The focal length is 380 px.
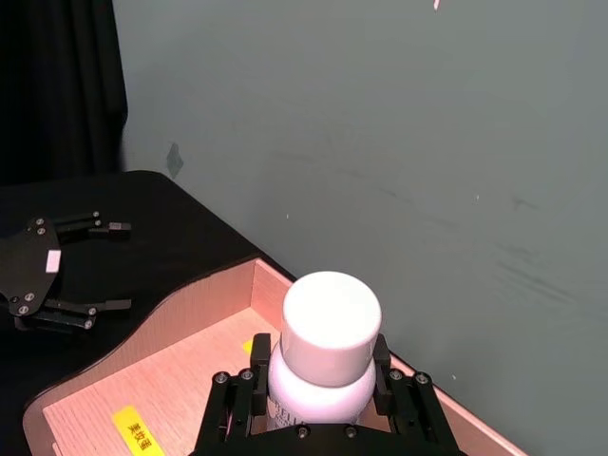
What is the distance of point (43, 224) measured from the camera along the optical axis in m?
0.302

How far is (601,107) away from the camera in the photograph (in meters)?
0.264

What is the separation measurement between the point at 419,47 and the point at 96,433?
39.7cm

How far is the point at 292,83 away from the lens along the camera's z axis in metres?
0.474

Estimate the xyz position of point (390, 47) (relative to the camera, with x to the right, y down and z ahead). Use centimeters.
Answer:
(8.8, -17.8, 36.7)

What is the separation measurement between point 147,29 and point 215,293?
0.624 m

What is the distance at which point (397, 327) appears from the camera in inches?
17.74

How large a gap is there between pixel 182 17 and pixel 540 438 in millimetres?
741

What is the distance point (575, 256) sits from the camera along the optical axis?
300 mm

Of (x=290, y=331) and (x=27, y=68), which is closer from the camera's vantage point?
(x=290, y=331)

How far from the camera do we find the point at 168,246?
0.573 meters

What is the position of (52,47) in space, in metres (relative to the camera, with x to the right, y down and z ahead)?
(-0.509, -0.369, 0.758)

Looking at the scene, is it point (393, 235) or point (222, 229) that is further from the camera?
point (222, 229)

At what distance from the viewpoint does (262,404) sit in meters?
0.135

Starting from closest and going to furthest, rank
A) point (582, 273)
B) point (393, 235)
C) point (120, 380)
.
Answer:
point (120, 380)
point (582, 273)
point (393, 235)

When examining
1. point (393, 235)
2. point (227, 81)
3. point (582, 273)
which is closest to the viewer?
point (582, 273)

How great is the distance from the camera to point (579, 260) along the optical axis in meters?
0.298

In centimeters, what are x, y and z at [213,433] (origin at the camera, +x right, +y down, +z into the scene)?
(-2.7, 6.3, 11.4)

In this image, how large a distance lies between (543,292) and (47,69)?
37.66 inches

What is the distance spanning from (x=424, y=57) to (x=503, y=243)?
18.7cm

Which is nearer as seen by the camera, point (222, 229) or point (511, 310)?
point (511, 310)

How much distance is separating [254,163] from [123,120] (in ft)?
1.622

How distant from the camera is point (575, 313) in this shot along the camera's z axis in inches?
12.18
